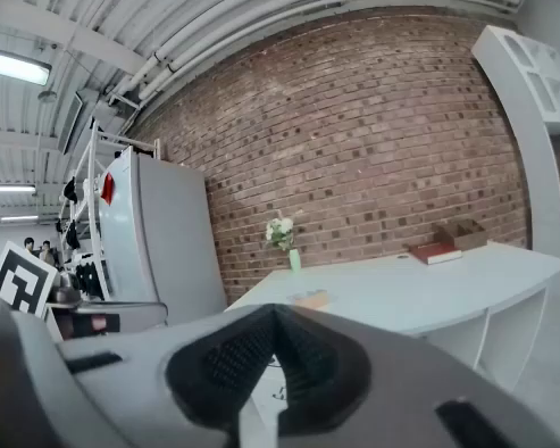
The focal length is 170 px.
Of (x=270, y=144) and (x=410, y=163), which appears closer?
(x=410, y=163)

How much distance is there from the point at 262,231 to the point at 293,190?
317 millimetres

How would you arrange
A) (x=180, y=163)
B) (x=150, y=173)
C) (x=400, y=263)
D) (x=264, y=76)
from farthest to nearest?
(x=180, y=163)
(x=264, y=76)
(x=150, y=173)
(x=400, y=263)

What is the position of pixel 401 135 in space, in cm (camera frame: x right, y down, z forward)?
(66.5, -48.0, 76.4)

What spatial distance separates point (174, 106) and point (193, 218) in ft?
4.139

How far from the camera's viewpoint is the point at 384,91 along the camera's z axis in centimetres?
76.4

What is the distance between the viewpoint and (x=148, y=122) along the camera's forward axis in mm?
1474

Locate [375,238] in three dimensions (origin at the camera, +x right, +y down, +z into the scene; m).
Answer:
(0.512, 0.077, 0.852)

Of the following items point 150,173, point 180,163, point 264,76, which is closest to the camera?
point 150,173

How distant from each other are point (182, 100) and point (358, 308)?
199.2 cm

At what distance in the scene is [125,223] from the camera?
66.9 centimetres

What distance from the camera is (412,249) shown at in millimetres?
740

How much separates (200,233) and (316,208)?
726mm

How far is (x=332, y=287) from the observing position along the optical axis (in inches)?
24.87

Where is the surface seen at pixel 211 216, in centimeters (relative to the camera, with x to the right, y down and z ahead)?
(-49.9, -5.4, 120.3)

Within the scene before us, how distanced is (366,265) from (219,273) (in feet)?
2.996

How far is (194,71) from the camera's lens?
1.184 meters

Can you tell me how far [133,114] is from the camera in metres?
1.296

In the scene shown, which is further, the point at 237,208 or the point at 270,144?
the point at 237,208

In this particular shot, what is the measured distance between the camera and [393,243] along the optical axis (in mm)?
821

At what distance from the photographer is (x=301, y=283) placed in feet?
2.427

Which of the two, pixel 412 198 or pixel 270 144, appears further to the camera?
pixel 270 144

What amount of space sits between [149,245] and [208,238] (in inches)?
16.39
